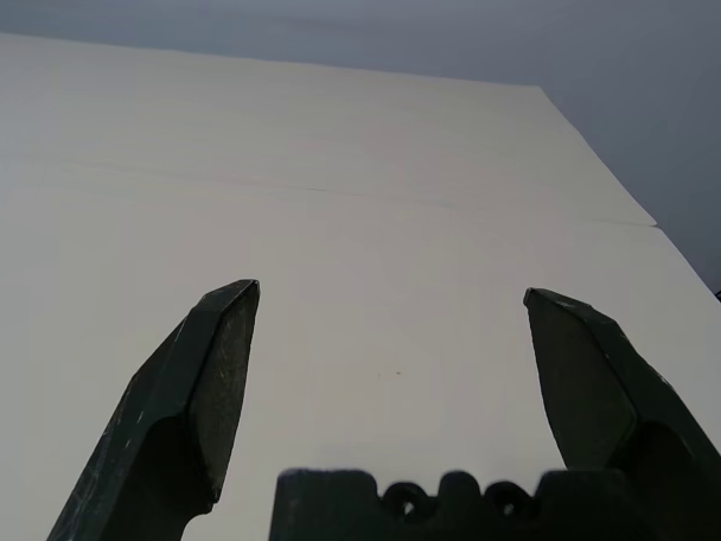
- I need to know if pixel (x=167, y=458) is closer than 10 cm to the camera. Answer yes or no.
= yes
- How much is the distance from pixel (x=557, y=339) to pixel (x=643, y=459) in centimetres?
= 3.2
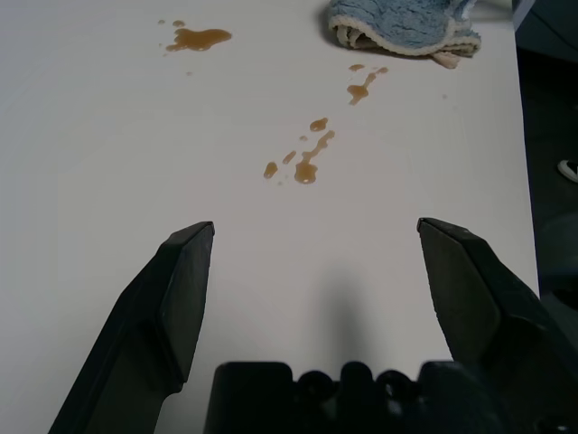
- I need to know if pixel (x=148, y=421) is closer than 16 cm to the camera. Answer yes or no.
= yes
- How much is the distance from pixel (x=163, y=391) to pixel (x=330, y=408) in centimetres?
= 4.4
